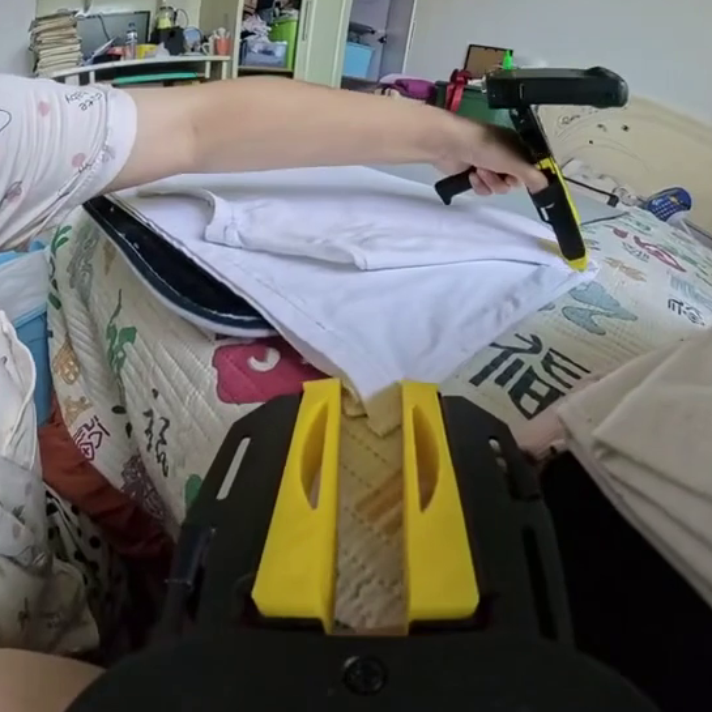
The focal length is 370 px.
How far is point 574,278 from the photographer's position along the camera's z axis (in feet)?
1.454

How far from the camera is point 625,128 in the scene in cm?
214.3

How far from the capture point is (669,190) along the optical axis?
6.708 feet

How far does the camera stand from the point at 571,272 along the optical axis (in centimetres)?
46.1

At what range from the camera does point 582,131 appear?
237.4 centimetres

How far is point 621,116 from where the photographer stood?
213.3 cm

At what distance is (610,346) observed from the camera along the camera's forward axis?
314 millimetres

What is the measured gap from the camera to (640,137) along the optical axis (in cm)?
208.5
